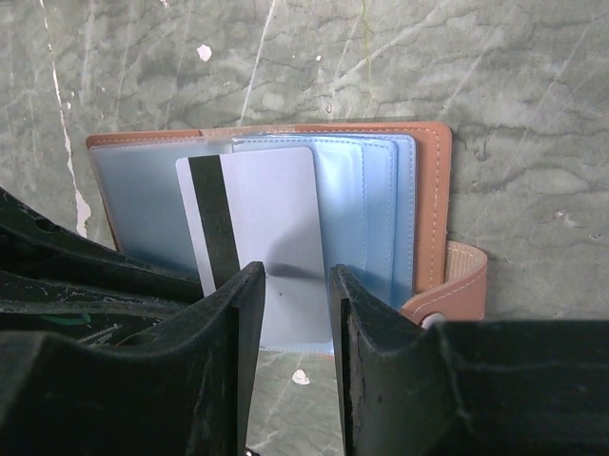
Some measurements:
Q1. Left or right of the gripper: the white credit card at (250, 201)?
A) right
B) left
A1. B

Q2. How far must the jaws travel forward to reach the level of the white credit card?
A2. 1.9 cm.

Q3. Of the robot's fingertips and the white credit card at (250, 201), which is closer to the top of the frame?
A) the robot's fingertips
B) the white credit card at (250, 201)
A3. B

